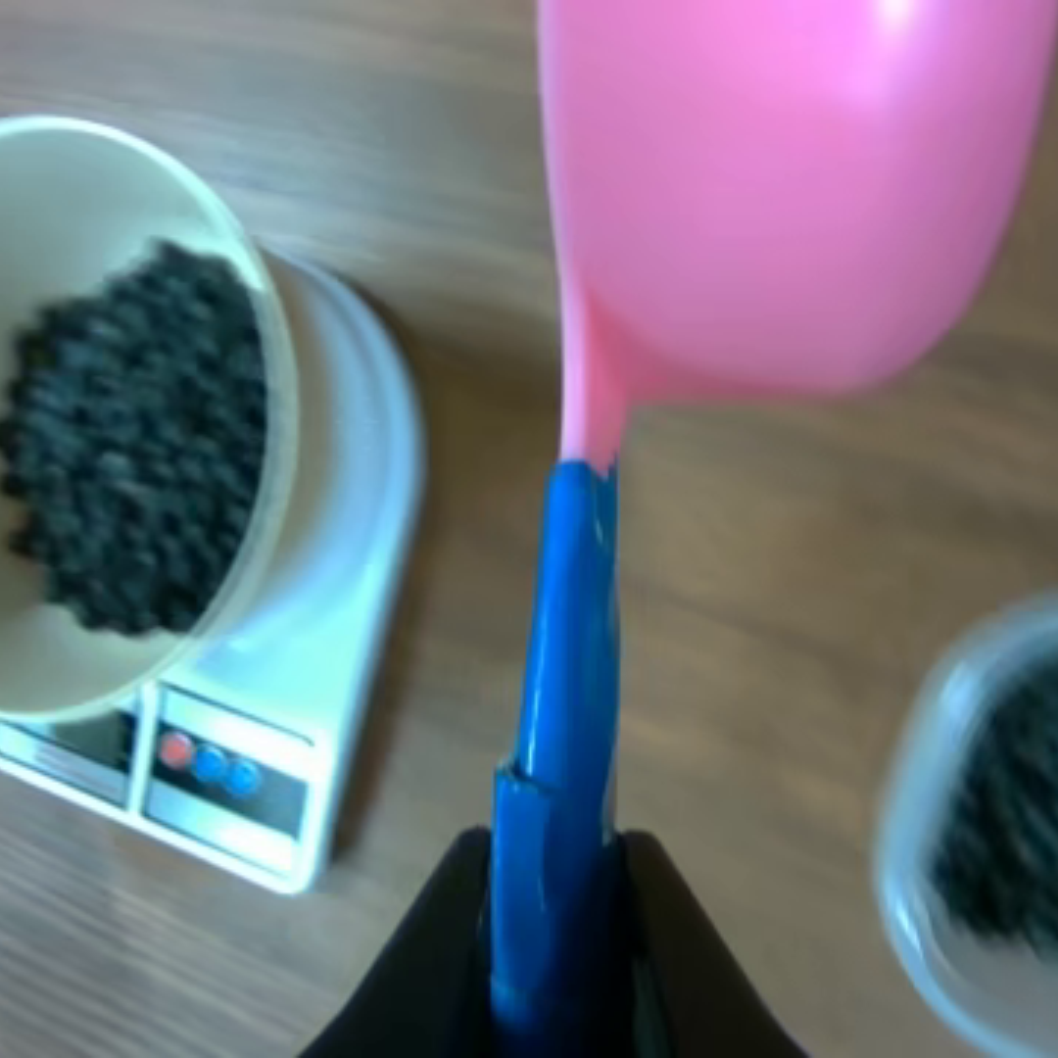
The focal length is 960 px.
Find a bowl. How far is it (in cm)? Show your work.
Location: (33, 204)
Edges: (14, 718), (69, 118)
Span in the image = √((69 - 14)² + (718 - 118)²) = 603 px
Actual span ≈ 16.7 cm
Distance from the camera = focal length × actual span / span in the image = 960 × 16.7 / 603 = 26.6 cm
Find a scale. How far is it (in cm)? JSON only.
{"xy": [210, 765], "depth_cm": 34.4}
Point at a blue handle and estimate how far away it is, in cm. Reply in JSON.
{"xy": [556, 856], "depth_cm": 7.0}
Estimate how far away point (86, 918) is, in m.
0.383
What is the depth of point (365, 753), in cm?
35.0
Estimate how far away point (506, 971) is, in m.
0.070
